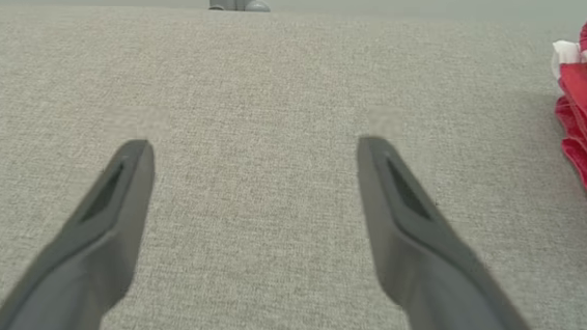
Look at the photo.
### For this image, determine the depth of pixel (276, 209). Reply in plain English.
Maybe 9.9 inches.

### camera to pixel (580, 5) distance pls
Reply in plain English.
Depth: 24.3 inches.

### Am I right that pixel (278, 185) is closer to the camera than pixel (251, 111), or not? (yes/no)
Yes.

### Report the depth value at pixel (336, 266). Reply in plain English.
It's about 9.0 inches away.

